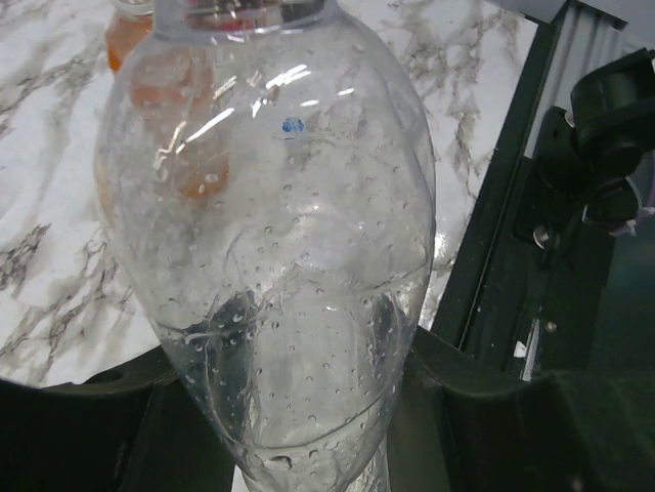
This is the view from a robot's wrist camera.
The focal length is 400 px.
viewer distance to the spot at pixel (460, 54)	20.8 in
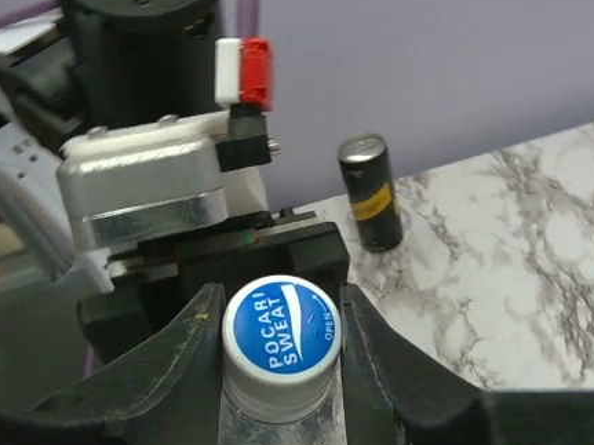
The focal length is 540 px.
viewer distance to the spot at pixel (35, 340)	28.8 in
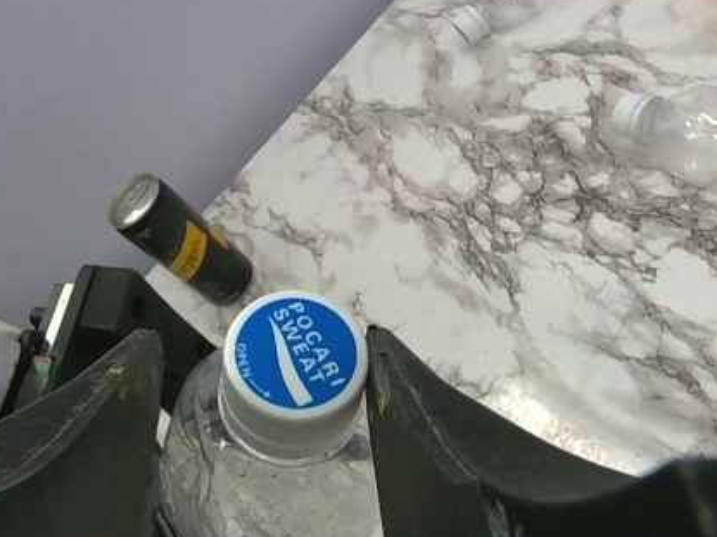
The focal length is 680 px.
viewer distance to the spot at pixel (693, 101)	17.8 in
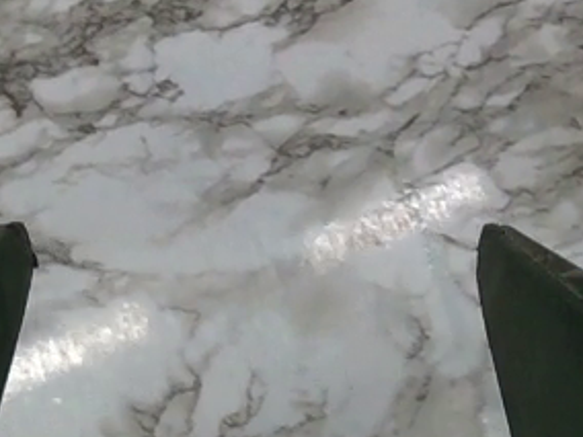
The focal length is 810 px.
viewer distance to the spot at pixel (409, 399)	14.2 in
